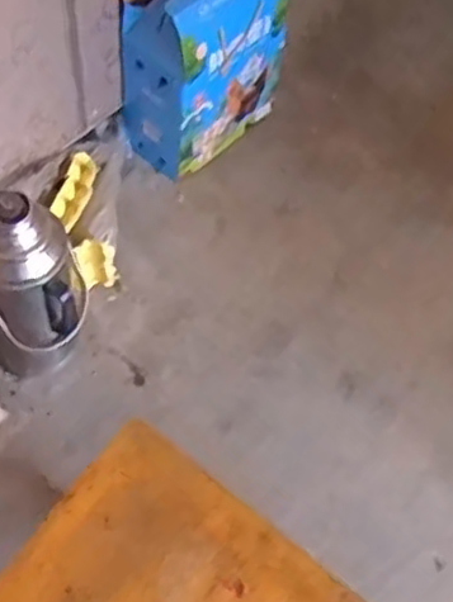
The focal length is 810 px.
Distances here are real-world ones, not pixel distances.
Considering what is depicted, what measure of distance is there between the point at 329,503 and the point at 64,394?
0.48 metres

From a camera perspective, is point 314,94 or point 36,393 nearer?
point 36,393

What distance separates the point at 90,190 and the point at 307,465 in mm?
635

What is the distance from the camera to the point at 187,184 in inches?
64.14

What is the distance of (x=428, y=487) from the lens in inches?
52.68

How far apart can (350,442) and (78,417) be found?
1.520ft

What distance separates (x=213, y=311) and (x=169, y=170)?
33.5 centimetres

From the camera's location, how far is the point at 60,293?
1.18 meters

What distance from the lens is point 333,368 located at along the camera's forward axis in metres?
1.43

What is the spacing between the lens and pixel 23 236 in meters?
1.14

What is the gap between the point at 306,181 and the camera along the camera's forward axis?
1611mm

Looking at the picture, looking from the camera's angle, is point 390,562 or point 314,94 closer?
point 390,562

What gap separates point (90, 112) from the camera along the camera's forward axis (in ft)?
4.87

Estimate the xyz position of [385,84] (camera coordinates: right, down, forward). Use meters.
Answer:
(0.354, -0.483, 1.830)

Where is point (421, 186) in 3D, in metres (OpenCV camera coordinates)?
(0.390, -0.227, 1.624)

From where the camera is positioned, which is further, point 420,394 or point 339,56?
point 339,56

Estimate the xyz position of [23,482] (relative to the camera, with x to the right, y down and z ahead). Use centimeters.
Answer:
(-31.6, 28.3, 126.1)

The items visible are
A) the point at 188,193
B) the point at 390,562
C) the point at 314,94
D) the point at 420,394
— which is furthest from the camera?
the point at 314,94

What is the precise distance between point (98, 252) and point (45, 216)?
1.046 ft

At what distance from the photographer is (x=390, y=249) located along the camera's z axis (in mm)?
1534

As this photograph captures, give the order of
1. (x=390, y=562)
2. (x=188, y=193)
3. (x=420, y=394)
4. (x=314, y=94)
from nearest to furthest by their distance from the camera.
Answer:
1. (x=390, y=562)
2. (x=420, y=394)
3. (x=188, y=193)
4. (x=314, y=94)

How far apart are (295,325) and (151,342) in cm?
25.6

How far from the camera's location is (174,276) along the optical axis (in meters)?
1.49
